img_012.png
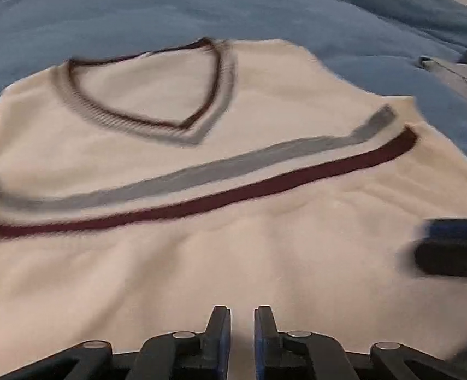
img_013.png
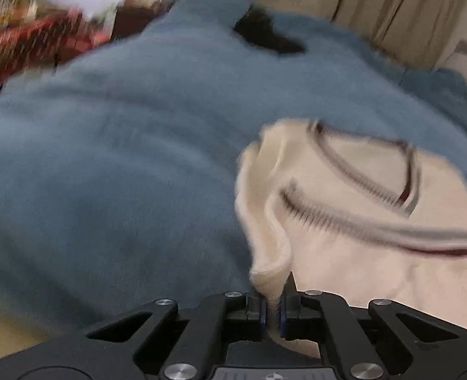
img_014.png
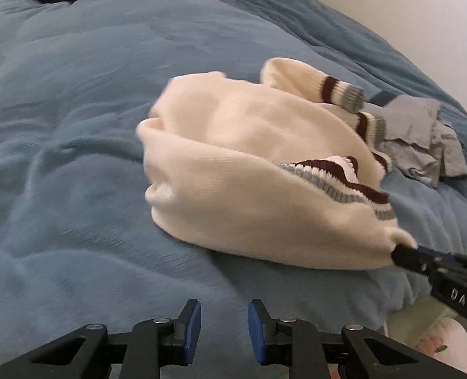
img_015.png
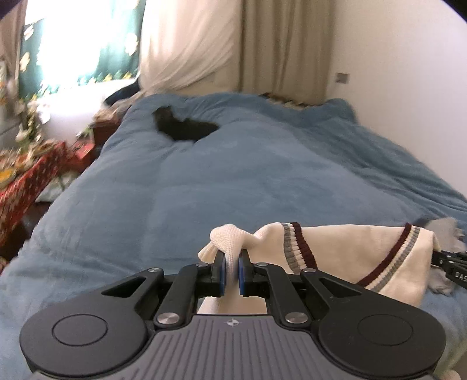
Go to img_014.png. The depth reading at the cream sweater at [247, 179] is 7.0 in.
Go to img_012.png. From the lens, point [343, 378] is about 2.9 in away.
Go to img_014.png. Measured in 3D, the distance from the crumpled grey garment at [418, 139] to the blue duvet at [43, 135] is 19.9 in.
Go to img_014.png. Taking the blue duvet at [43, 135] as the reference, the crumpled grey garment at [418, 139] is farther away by 3.9 in.
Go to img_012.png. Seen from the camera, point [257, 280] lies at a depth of 7.7 in.
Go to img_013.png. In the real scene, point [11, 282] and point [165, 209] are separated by 3.9 in, point to point.
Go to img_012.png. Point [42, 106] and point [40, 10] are 15.9 in apart.
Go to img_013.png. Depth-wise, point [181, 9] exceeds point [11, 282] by 44.9 in.
